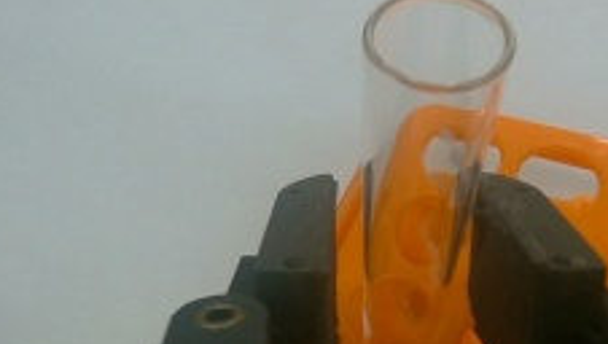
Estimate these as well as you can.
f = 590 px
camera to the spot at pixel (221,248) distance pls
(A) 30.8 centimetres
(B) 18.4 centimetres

(B)

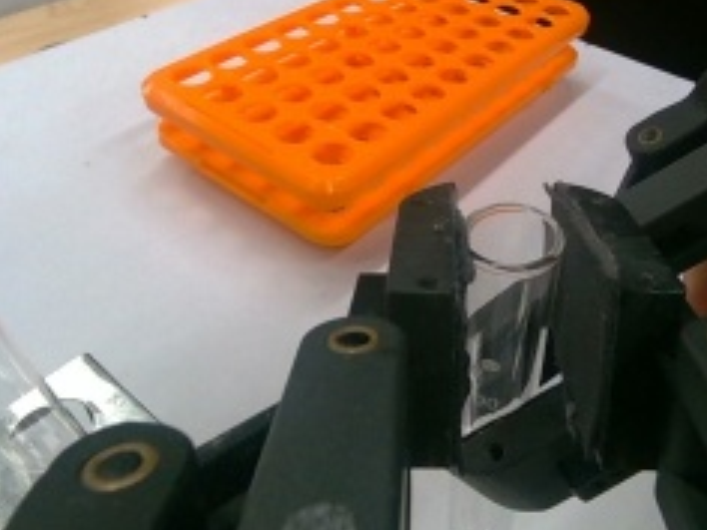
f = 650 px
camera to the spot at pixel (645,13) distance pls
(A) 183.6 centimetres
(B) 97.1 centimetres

(B)

